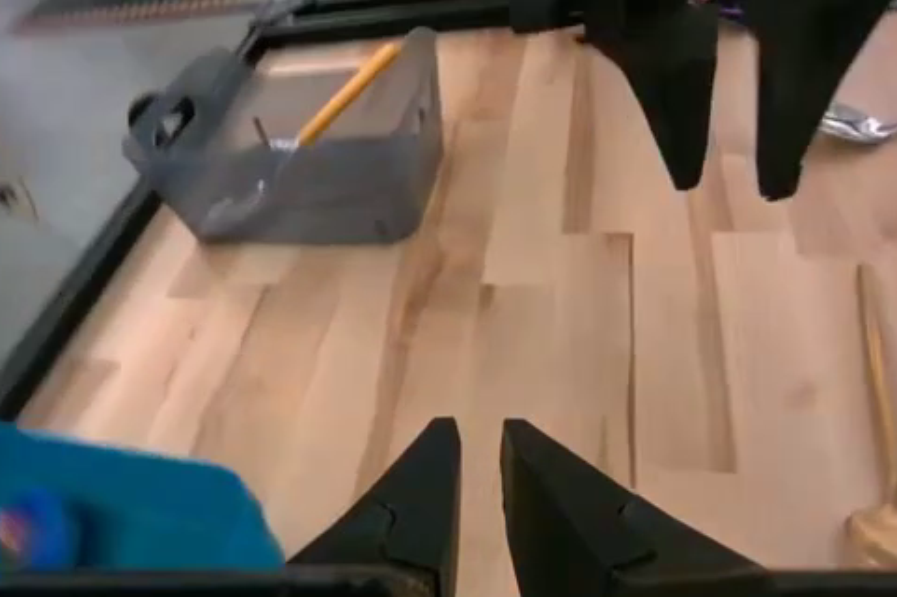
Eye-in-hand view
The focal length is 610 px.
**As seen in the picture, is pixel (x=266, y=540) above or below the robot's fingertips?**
below

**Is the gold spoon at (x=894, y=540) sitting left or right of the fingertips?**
right

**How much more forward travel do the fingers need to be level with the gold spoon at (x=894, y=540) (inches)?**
3.4

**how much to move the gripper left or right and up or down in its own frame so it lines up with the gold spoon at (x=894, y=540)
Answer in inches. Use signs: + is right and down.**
(6.4, 3.6)

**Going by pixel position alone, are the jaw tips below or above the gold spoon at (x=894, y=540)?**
above

